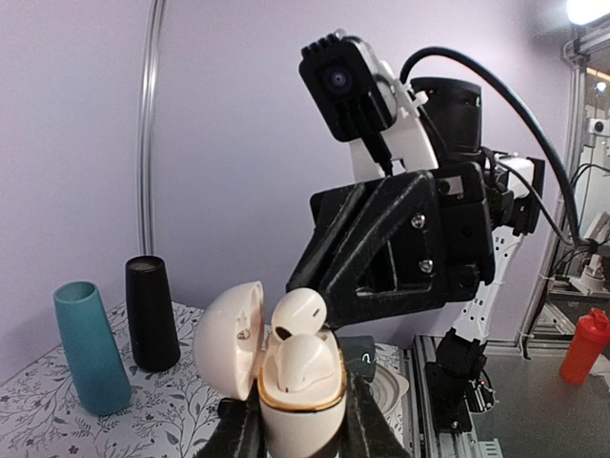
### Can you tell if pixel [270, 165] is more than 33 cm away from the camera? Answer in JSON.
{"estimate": true}

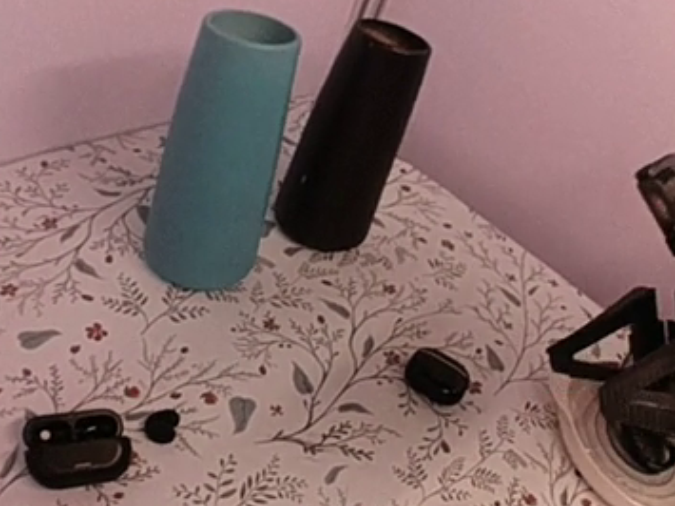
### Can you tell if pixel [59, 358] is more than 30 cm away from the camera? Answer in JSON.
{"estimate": true}

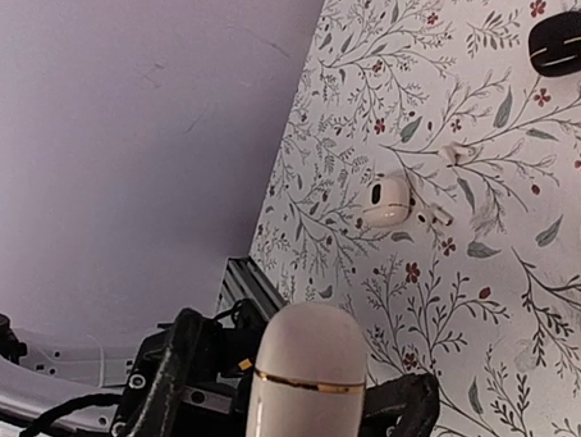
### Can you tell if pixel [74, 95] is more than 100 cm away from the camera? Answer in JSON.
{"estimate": false}

